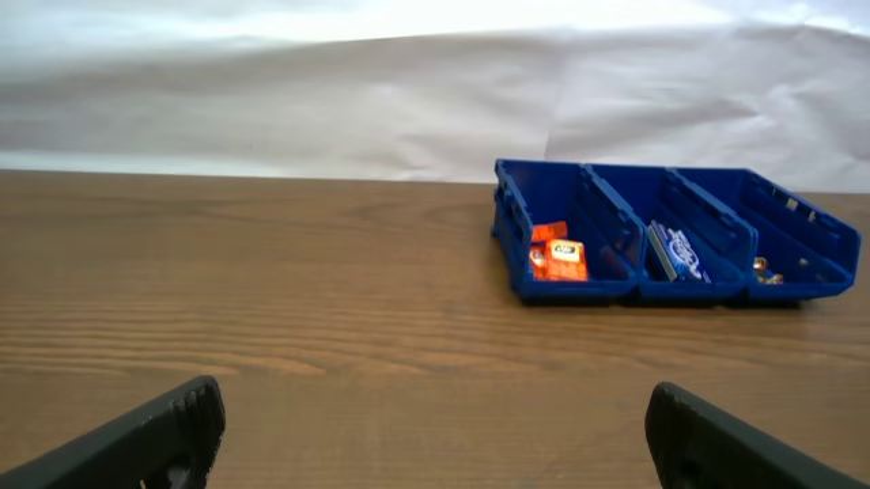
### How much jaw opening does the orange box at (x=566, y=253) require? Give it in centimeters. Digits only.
3.6

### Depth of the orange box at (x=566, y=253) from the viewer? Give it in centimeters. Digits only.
41.3

